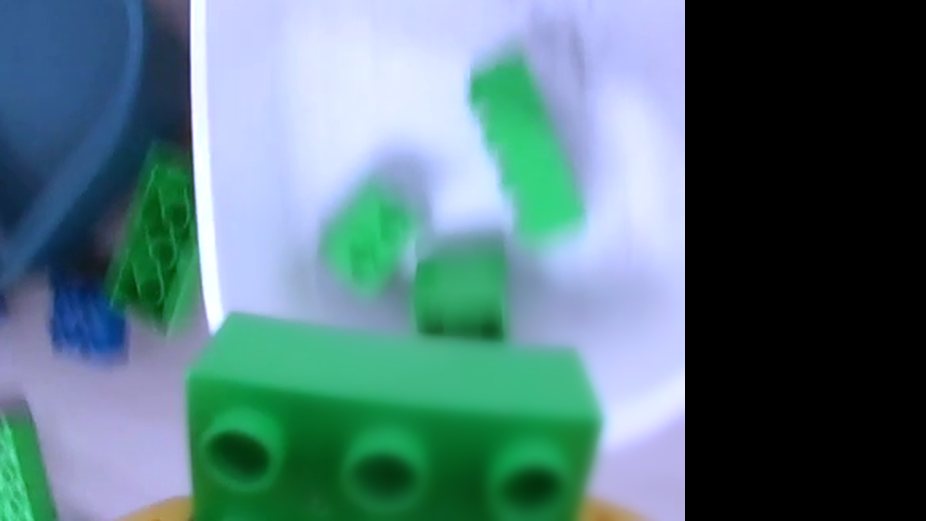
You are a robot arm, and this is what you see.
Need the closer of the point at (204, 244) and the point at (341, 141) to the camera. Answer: point at (204, 244)
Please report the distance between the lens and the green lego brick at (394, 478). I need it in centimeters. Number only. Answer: 7.2
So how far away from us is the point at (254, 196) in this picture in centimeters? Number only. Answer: 22.4
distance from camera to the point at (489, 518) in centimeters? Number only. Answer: 7.1
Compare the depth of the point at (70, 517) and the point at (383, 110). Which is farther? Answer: point at (70, 517)
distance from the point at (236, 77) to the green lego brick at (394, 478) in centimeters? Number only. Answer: 17.2
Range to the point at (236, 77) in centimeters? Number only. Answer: 21.6
